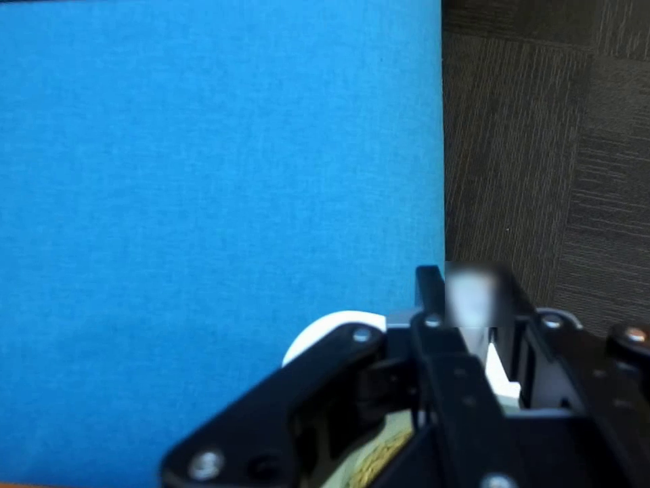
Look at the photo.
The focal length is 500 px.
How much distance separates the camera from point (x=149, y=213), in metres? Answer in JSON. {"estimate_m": 0.474}
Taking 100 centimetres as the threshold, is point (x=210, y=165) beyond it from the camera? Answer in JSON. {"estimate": false}
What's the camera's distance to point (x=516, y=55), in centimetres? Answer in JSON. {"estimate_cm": 92.5}
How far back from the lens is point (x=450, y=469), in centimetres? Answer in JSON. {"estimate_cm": 7.2}
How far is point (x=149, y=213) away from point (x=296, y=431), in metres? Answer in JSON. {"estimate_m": 0.416}
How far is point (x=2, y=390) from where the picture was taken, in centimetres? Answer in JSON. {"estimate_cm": 47.1}
